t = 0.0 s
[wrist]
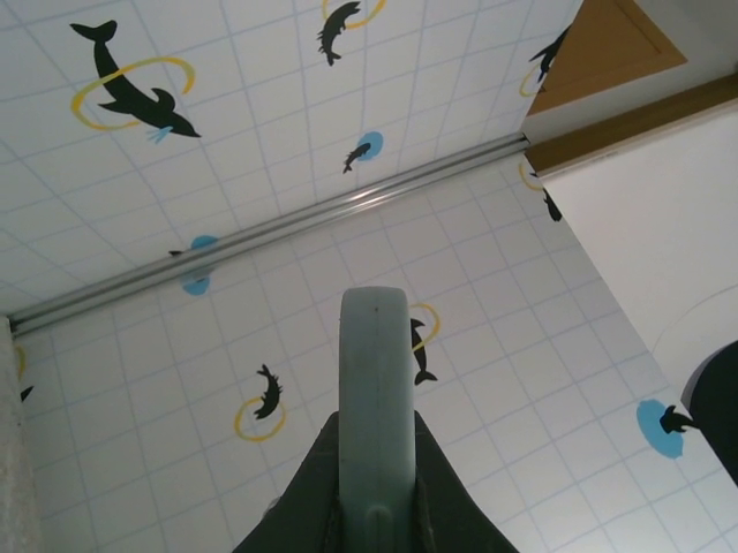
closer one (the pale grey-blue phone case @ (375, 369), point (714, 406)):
The pale grey-blue phone case @ (375, 369).
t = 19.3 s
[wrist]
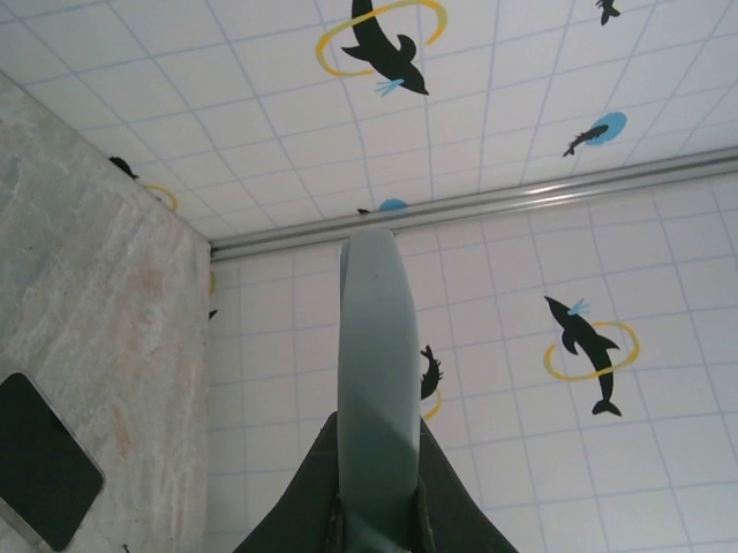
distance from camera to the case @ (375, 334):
2.7 in.
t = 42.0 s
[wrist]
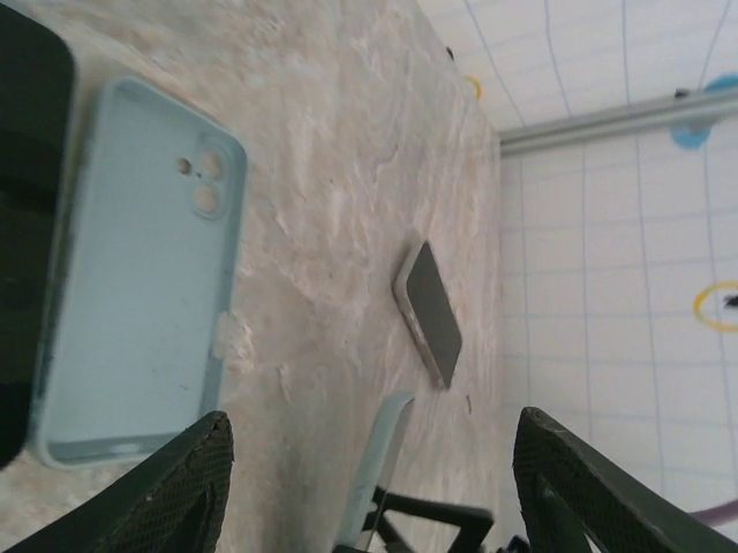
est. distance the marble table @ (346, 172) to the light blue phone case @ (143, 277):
7.1 in.
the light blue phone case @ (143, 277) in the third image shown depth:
7.4 in.
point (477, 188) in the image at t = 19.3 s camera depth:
28.2 in.
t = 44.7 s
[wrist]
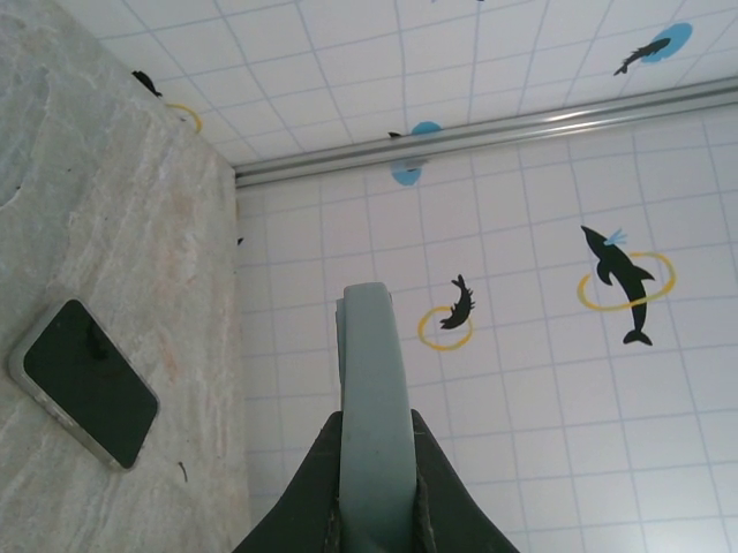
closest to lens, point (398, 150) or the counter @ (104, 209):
The counter @ (104, 209).
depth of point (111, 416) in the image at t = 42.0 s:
6.8 in.
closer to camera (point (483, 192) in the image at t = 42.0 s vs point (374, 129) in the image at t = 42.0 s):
Point (374, 129) in the image at t = 42.0 s.
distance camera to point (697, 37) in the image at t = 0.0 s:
57.3 in.
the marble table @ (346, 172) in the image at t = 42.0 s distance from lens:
13.0 in.
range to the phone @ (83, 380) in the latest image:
13.4 in.
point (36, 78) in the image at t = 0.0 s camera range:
16.3 in.
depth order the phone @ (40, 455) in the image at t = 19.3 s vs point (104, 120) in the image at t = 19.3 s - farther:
Point (104, 120) in the image at t = 19.3 s.
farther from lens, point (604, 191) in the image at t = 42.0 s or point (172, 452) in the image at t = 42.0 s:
Point (604, 191) in the image at t = 42.0 s.
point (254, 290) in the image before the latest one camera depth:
9.6 in.
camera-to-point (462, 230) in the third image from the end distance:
29.3 in.
